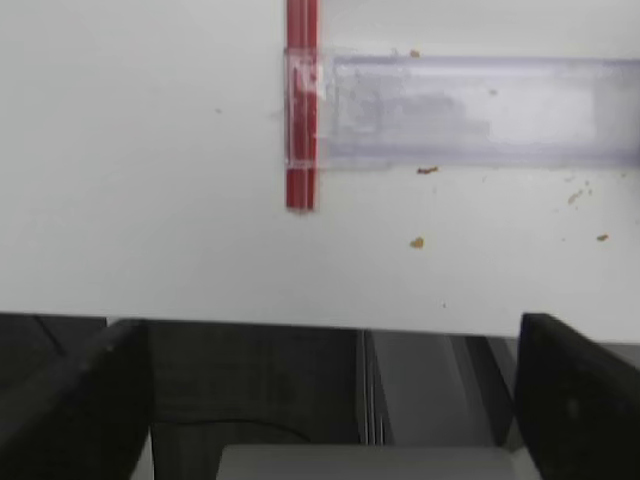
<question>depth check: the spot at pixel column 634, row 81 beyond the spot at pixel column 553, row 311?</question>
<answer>no</answer>
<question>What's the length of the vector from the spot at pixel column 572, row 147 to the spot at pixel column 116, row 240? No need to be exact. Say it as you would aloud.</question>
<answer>seventeen centimetres</answer>
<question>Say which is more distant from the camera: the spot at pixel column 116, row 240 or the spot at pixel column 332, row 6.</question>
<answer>the spot at pixel column 116, row 240</answer>
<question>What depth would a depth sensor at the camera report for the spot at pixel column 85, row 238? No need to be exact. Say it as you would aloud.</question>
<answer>twenty-two centimetres</answer>
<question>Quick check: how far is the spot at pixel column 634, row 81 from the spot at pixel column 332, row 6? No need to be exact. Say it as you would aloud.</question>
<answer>ten centimetres</answer>
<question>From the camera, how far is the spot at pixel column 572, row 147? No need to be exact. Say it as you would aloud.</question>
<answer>twenty centimetres</answer>
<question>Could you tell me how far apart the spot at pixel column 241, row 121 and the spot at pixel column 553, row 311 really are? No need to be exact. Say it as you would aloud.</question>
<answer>fourteen centimetres</answer>
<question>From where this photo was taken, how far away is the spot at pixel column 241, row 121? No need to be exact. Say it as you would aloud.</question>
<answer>twenty centimetres</answer>
